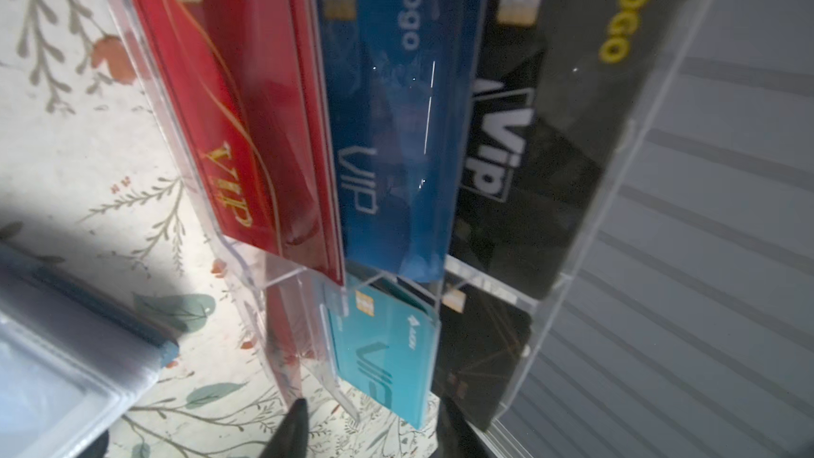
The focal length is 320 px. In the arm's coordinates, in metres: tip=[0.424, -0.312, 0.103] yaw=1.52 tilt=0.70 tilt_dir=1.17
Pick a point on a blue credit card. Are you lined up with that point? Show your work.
Blue credit card: at (385, 337)
Spot straight below the gripper: (254, 258)
Gap right in the picture ≈ 0.029 m
Gap up in the picture ≈ -0.017 m
Picture right, in the arm's axes = (cos(yaw), sin(yaw)) = (cos(1.52), sin(1.52)) = (0.051, 0.999)
Picture up, in the arm's axes = (-sin(yaw), cos(yaw)) = (-0.999, 0.051)
Move = gap right × picture right + gap up × picture up = 0.029 × (0.051, 0.999) + (-0.017) × (-0.999, 0.051) = (0.018, 0.028) m
Goal = tip + move = (0.424, -0.312) + (0.018, 0.028) = (0.442, -0.284) m
Distance to move = √(0.018² + 0.028²) = 0.033 m
Lined up (within 0.02 m)? 0.033 ≥ 0.02, so no
